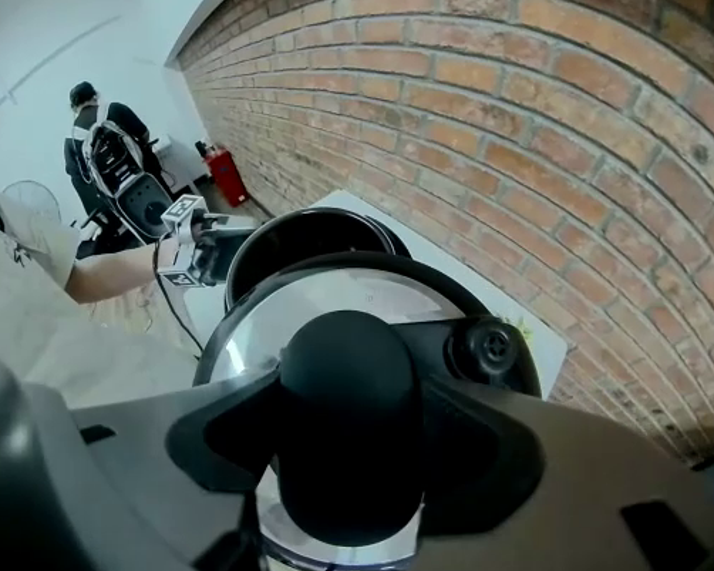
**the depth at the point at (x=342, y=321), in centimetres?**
~10.3 cm

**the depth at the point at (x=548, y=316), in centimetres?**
~39.2 cm

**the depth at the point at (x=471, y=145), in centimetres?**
~30.5 cm

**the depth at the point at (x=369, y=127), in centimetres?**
~43.2 cm

